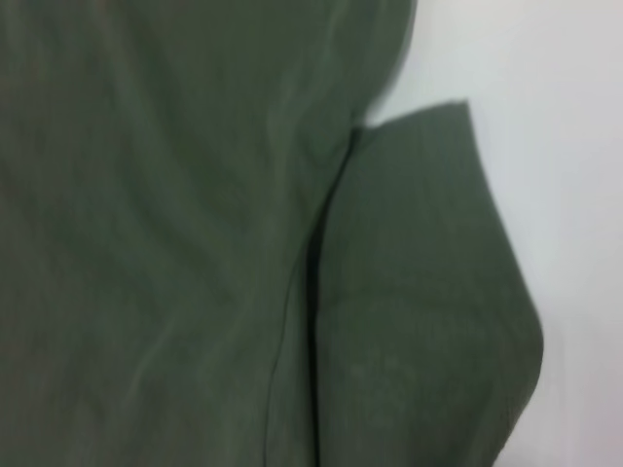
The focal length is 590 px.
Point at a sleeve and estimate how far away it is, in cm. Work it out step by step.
Location: (429, 291)
Opposite edges: (317, 285), (524, 285)
Apparent size = 524 - 317 = 207 px
Physical size ≈ 7.7 cm
Distance from the camera = focal length · physical size / apparent size = 590 · 7.7 / 207 = 21.9 cm
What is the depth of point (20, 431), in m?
0.25
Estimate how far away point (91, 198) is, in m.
0.28
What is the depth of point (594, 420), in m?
0.19
